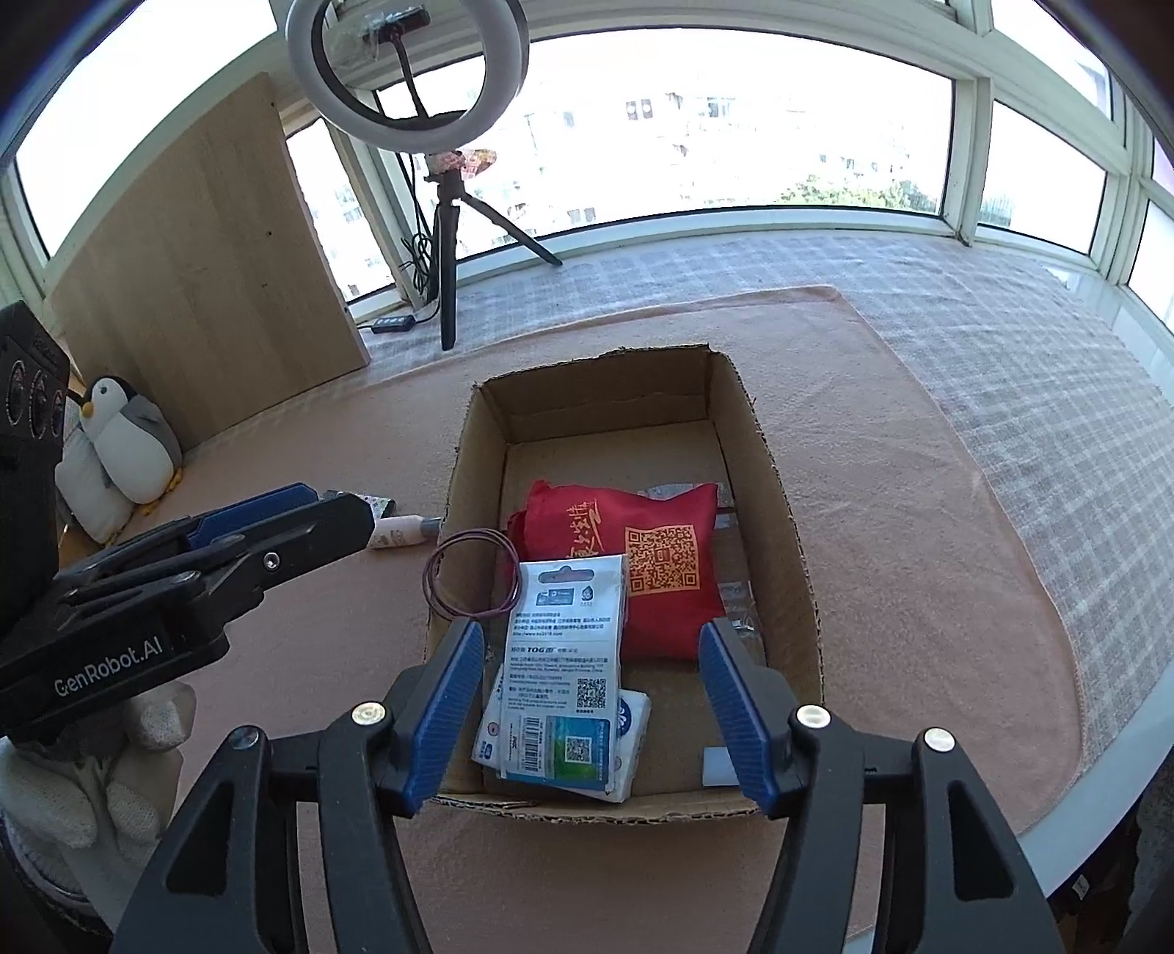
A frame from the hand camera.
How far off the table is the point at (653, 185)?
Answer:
Roughly 7 cm
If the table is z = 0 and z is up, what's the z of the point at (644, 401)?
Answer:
Roughly 3 cm
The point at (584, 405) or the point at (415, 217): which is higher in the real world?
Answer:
The point at (415, 217)
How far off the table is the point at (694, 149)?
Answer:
Roughly 12 cm
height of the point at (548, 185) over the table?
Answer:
Roughly 10 cm
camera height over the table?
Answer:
Roughly 25 cm
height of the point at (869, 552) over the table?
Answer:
Roughly 0 cm
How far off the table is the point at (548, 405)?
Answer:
Roughly 3 cm
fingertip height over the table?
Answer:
Roughly 12 cm
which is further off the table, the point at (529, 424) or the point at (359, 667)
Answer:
The point at (529, 424)
